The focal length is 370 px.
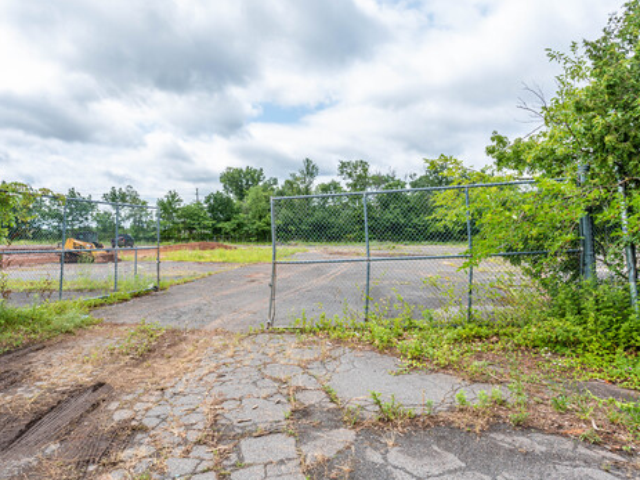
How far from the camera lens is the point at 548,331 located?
4.82m

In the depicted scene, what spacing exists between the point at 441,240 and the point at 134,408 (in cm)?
431

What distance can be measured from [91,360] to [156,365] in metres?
0.84

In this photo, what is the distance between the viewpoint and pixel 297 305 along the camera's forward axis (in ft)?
25.2

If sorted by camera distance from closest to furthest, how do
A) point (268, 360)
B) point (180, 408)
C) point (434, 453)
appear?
point (434, 453) → point (180, 408) → point (268, 360)

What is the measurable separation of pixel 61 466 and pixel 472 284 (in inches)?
194

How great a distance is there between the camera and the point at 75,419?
295cm

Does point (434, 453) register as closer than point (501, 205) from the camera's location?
Yes

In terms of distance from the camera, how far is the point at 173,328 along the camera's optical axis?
19.3ft

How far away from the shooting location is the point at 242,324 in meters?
6.24

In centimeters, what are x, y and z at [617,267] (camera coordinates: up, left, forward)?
(-34, -372, 503)

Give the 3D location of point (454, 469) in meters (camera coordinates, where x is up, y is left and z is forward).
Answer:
(-1.47, -0.84, 2.51)

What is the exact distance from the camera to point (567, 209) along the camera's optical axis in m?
4.67

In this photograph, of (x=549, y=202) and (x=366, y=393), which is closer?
(x=366, y=393)

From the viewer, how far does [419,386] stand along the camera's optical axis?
12.4 ft

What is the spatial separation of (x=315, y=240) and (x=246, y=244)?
802 inches

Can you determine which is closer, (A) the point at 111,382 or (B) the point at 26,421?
(B) the point at 26,421

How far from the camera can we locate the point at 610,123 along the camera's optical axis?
14.5 feet

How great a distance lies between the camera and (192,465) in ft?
7.98

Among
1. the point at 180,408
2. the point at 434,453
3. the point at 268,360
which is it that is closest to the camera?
the point at 434,453

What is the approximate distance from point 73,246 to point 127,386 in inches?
213

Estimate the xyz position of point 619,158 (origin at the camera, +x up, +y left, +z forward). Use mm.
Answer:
(962, -3465, 4608)

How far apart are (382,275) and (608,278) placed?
289 cm
